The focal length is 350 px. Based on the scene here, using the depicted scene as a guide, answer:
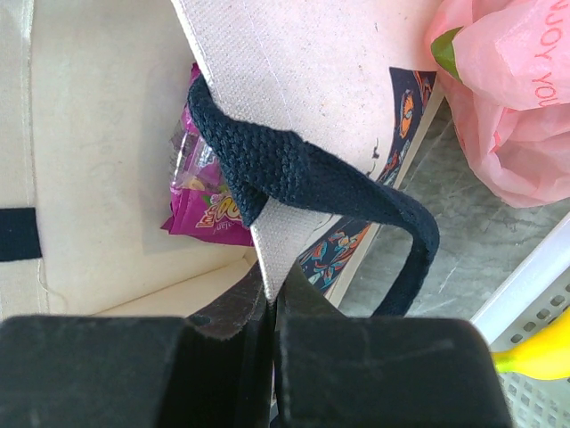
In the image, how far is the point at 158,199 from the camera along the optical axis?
0.316m

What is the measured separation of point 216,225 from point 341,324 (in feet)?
0.978

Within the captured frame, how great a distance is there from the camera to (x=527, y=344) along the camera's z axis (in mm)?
260

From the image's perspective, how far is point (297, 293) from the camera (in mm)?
94

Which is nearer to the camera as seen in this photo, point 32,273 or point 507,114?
point 507,114

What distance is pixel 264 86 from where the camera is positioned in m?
0.105

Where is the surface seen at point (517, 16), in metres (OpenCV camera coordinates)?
(0.113, -0.098, 0.174)

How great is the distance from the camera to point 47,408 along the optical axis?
29 mm

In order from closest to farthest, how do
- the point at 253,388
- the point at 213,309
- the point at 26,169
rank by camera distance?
1. the point at 253,388
2. the point at 213,309
3. the point at 26,169

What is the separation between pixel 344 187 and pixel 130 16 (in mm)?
212

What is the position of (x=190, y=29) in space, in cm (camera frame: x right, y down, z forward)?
(-2.6, -4.7, 8.9)

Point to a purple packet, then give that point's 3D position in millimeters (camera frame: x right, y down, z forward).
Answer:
(200, 209), at (-78, -2, 300)

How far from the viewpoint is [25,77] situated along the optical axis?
0.218 meters

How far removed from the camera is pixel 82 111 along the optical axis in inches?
9.69

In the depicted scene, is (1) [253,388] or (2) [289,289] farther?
(2) [289,289]

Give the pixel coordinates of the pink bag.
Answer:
[508, 108]

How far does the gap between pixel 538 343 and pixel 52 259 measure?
0.369 metres

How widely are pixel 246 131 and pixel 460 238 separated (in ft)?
0.906

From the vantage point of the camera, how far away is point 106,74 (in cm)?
24.4
